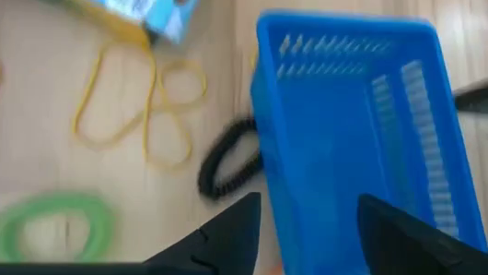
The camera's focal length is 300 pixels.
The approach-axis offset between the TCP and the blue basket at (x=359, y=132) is 10 centimetres.
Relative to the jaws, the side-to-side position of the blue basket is 4 centimetres to the right.
